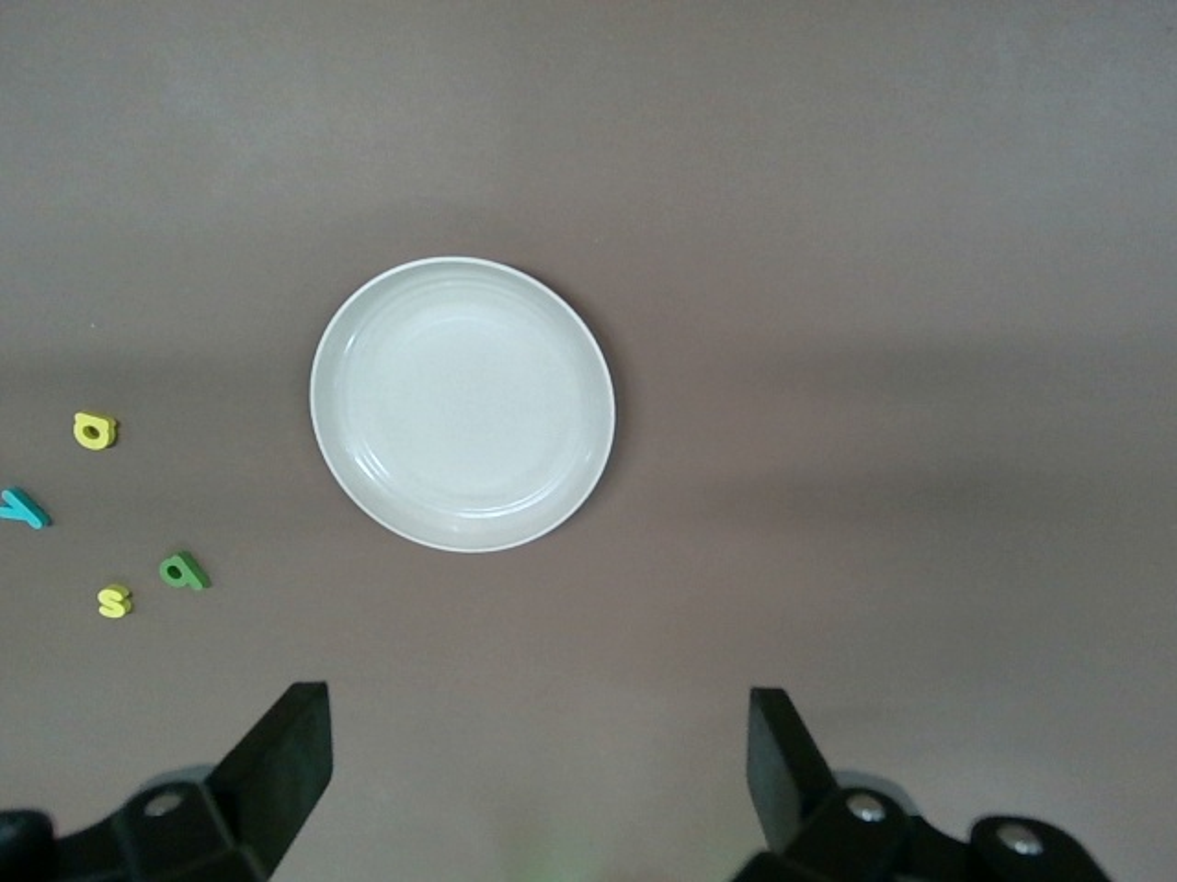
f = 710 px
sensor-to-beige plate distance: 18.9in
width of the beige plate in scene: 7.8in
